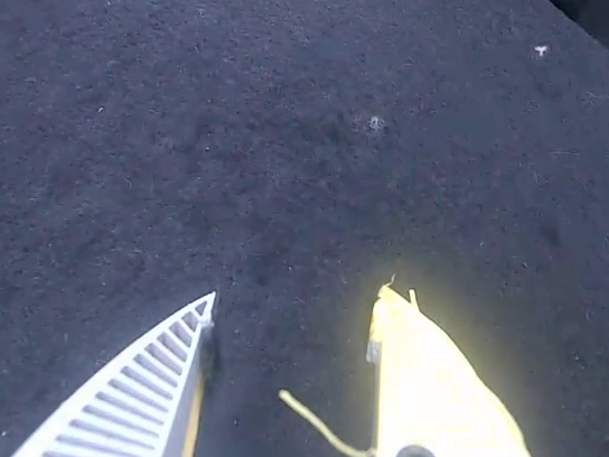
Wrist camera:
Prompt: In terms of depth, which comes first from the camera: pixel x=502, y=10 or pixel x=380, y=36?
Response: That's pixel x=380, y=36.

Prompt: distance from camera to pixel x=226, y=437? A rough figure will do.
Response: The camera is 6 inches from pixel x=226, y=437.

Prompt: How far is pixel x=284, y=289 from where the picture was taken? A rough figure will do.
Response: It's roughly 8 inches from the lens.

Prompt: Pixel x=502, y=10 to pixel x=226, y=437, how far? A rough figure will do.
Response: ~12 inches

Prompt: Please determine whether pixel x=324, y=384 is closer to the camera than pixel x=26, y=30. Yes or no?
Response: yes

